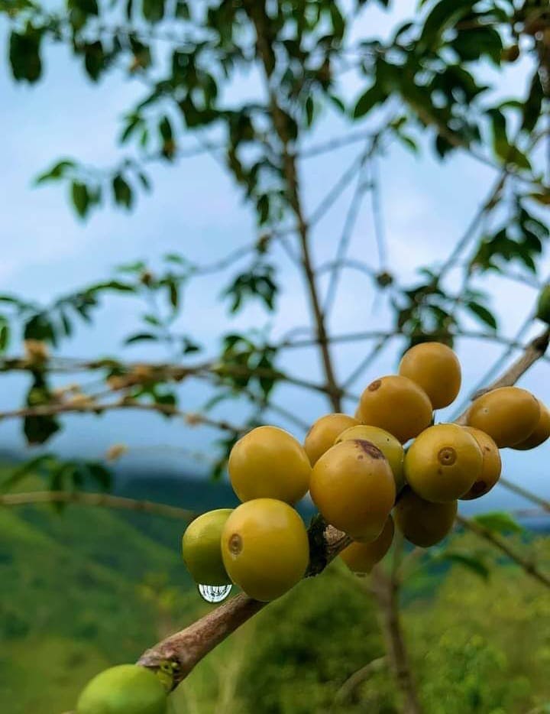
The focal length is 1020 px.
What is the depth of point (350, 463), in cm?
15.1
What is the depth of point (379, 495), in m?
0.15
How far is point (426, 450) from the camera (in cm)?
16.2
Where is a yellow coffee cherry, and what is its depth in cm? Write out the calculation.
Position in the image: (265, 548)
Edges: (261, 498), (269, 601)
Apparent span = √((269 − 261)² + (601 − 498)²) = 103 px
True span ≈ 1.5 cm
Distance = focal length × true span / apparent span = 1020 × 1.5 / 103 = 14.9 cm
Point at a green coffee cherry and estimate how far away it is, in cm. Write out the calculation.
Position in the image: (206, 548)
Edges: (205, 584), (209, 511)
Apparent span = √((209 − 205)² + (584 − 511)²) = 73 px
True span ≈ 1.2 cm
Distance = focal length × true span / apparent span = 1020 × 1.2 / 73 = 16.8 cm
